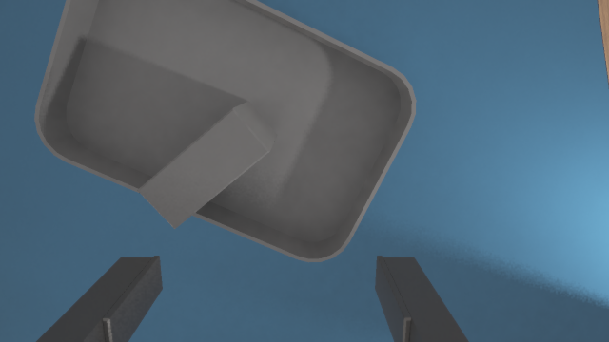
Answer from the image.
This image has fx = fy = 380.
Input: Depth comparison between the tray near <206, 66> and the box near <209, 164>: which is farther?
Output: The tray
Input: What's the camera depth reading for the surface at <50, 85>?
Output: 0.195 metres
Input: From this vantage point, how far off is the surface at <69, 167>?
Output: 0.229 metres
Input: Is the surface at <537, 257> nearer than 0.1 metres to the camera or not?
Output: No
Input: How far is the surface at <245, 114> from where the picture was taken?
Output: 0.180 metres
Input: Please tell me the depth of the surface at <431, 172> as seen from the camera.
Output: 0.230 metres
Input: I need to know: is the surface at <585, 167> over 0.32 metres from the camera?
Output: No
